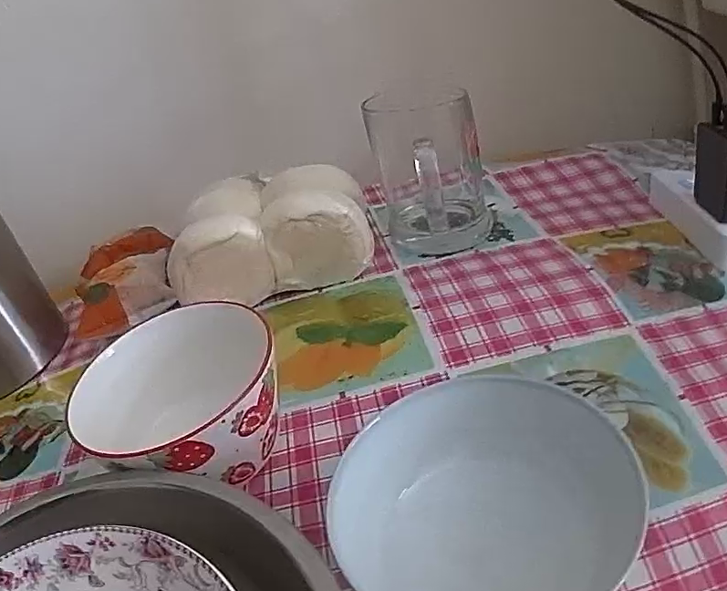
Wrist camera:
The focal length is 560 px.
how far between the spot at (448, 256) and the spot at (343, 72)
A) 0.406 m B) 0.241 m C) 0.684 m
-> B)
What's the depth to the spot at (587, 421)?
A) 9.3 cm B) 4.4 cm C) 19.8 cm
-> C)
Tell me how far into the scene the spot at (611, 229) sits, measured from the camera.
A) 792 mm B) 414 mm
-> B)
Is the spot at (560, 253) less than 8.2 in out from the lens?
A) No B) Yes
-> A)
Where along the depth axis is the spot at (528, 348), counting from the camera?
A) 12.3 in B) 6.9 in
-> A)
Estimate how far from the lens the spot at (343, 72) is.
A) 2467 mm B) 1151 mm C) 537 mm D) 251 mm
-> C)
